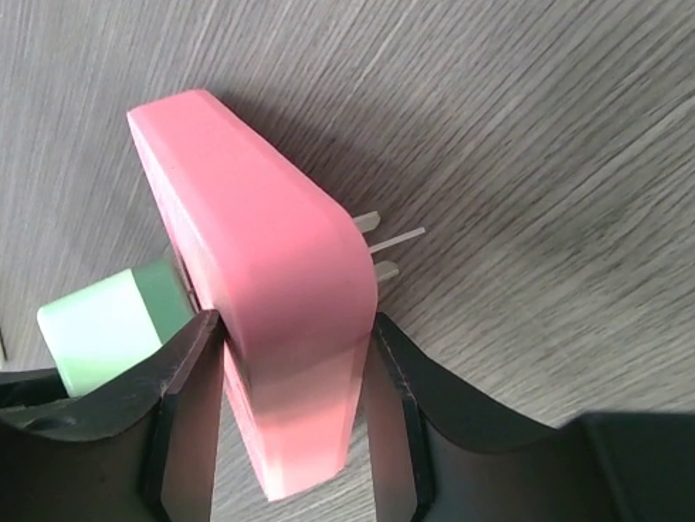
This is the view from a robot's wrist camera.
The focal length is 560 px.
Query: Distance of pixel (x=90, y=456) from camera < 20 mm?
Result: No.
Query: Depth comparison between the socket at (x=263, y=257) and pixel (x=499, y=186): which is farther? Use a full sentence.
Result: From the camera's viewpoint, the farther of the socket at (x=263, y=257) and pixel (x=499, y=186) is pixel (x=499, y=186).
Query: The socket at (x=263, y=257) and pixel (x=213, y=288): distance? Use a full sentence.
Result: Between the socket at (x=263, y=257) and pixel (x=213, y=288), the distance is 21 mm.
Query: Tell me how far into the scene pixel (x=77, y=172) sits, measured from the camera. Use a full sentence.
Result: Relative to the camera, pixel (x=77, y=172) sits at a depth of 291 mm.
